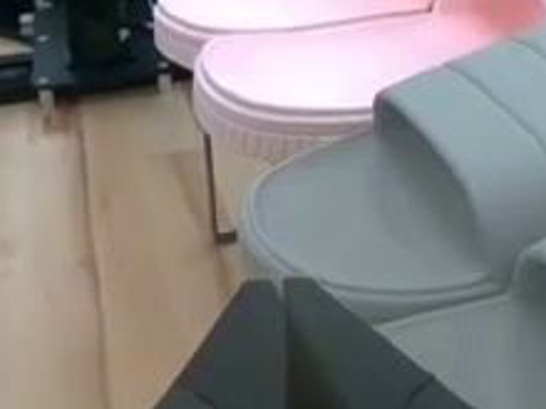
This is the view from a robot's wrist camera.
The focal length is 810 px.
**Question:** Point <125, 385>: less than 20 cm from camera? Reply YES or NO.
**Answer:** NO

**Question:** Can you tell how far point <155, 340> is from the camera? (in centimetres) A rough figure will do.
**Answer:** Maybe 45 cm.

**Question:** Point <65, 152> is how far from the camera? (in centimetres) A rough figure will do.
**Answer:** Around 63 cm.

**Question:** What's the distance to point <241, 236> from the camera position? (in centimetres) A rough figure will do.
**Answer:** Point <241, 236> sits about 24 cm away.

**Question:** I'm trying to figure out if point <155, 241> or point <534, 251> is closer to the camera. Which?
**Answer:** Point <534, 251> sits closer.

